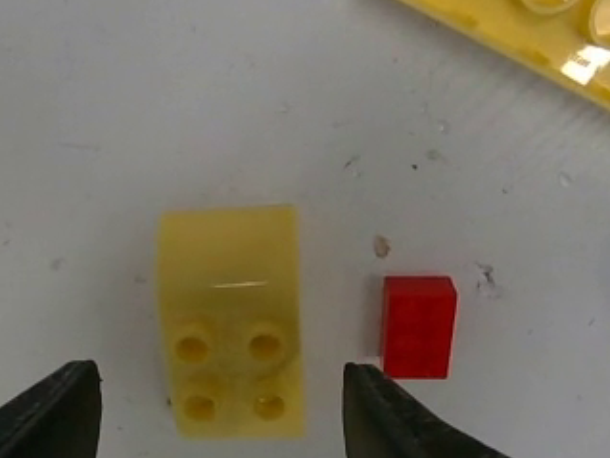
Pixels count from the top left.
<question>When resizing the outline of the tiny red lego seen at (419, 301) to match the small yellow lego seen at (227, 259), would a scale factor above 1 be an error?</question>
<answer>no</answer>
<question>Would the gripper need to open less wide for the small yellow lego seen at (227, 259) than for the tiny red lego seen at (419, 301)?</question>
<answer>no</answer>
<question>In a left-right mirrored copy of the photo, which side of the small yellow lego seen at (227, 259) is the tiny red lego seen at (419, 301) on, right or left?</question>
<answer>left</answer>
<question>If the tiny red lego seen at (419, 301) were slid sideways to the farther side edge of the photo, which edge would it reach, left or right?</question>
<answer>left</answer>
